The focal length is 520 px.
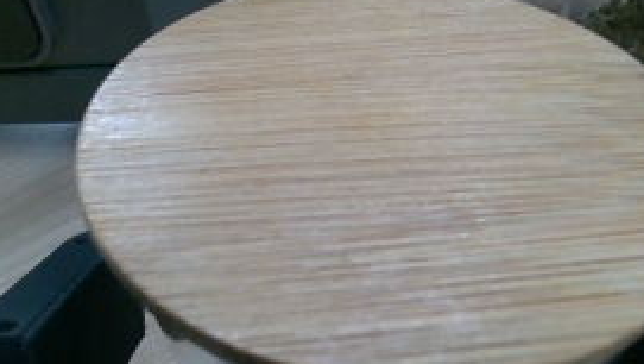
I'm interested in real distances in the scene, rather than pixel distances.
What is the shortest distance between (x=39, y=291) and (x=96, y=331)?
12 mm

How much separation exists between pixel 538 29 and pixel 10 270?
7.62 inches

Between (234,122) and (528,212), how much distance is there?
0.042 metres

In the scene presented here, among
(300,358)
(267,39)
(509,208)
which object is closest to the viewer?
(300,358)

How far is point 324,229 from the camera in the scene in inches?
2.44

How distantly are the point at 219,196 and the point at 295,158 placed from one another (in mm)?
12

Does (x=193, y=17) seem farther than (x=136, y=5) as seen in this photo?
No

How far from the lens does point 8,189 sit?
22.2 cm

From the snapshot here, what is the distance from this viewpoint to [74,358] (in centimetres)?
7.2

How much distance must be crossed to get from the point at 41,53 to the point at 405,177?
0.191m

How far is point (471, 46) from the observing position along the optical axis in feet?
0.305

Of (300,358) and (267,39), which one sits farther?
(267,39)

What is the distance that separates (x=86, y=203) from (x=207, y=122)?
0.077 ft

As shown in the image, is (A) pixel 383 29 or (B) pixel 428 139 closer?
(B) pixel 428 139

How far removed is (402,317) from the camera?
53 mm

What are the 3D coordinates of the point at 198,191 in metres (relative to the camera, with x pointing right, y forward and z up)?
(-0.016, 0.066, -0.001)

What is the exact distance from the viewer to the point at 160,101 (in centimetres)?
7.8

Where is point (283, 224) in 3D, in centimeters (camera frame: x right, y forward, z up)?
(-0.5, 6.2, -0.5)

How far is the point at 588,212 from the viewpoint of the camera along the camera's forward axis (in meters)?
0.064

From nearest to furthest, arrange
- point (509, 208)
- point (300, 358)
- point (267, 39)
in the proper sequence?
point (300, 358)
point (509, 208)
point (267, 39)

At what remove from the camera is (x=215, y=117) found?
0.078m

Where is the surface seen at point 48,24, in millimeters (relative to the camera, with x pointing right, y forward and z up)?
(-106, 199, 60)

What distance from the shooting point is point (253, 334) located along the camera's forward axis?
0.047 meters
